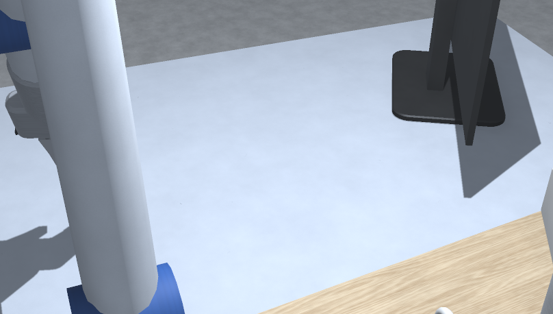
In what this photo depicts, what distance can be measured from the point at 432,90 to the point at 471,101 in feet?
0.975

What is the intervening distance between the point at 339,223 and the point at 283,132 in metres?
0.215

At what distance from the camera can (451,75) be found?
1.195 metres

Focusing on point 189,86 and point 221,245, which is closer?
point 221,245

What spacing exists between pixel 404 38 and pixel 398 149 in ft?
1.191

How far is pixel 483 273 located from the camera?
83.3 centimetres

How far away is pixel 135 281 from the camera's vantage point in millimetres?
502

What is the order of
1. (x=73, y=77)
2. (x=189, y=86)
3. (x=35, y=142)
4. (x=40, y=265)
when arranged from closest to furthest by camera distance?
(x=73, y=77) < (x=40, y=265) < (x=35, y=142) < (x=189, y=86)

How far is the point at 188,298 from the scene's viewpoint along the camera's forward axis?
800mm

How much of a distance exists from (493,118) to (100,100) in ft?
2.548

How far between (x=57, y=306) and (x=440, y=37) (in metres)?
0.672

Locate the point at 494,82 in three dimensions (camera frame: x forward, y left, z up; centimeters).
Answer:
(117.5, -35.2, 12.0)

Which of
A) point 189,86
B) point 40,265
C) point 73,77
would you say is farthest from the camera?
point 189,86

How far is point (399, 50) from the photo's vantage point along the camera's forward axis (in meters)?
1.288

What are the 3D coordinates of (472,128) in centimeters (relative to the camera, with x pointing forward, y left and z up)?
(86.6, -23.4, 3.4)

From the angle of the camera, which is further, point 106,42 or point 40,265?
point 40,265

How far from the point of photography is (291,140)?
1.055m

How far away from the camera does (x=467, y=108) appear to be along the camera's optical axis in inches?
35.11

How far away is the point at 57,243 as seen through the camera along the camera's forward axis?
2.866ft

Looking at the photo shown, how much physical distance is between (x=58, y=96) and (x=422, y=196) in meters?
0.613

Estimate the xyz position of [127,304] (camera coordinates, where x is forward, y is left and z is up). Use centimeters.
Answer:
(50.5, 10.4, -10.2)

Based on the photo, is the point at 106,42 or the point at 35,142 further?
the point at 35,142

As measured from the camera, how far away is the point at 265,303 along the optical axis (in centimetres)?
79.5
